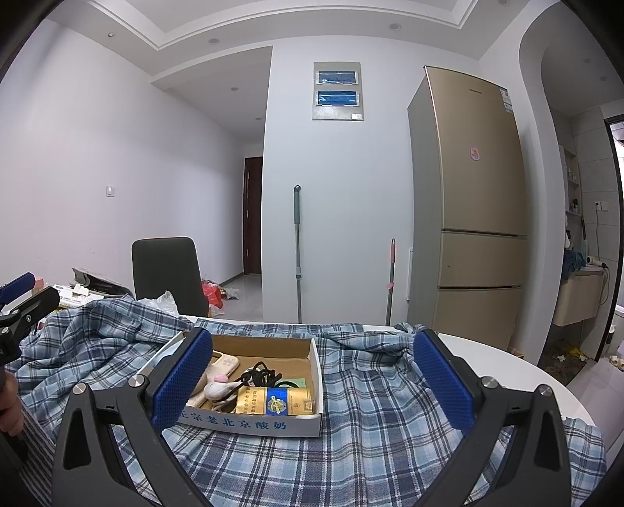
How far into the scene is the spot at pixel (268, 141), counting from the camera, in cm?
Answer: 142.2cm.
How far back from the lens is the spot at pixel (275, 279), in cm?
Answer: 152.7cm.
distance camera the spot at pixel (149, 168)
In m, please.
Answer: 1.796m.
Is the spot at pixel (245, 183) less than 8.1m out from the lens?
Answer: Yes.
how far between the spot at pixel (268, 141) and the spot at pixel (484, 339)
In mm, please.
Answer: 1710mm.
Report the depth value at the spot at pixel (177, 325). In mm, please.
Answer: 421mm.
